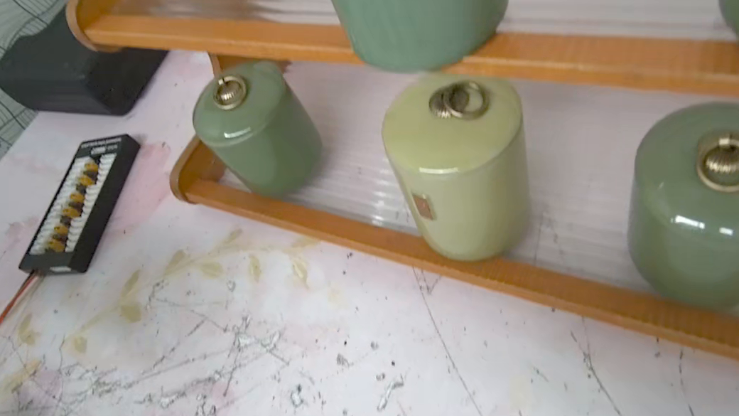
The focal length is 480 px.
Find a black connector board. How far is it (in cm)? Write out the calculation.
Position in the image: (69, 232)
Endpoints: (51, 272), (114, 136)
Size in pixels = √((114 − 51)² + (272 − 136)²) = 150 px
Real size ≈ 14.2 cm
Depth = focal length × real size ÷ size in pixels = 480 × 14.2 ÷ 150 = 45.4 cm
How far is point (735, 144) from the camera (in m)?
0.202
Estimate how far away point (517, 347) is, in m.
0.299
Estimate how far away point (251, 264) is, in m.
0.394
